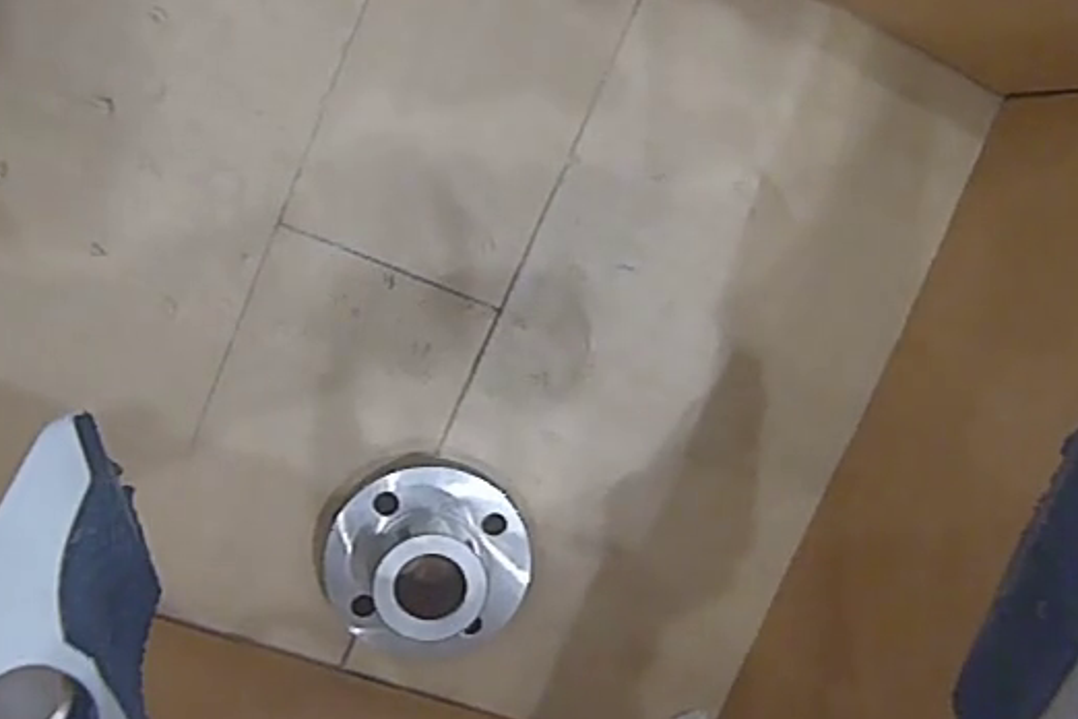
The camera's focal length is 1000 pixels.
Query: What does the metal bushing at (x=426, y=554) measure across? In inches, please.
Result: 2.2 in.
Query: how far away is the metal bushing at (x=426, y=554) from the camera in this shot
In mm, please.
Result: 262 mm.
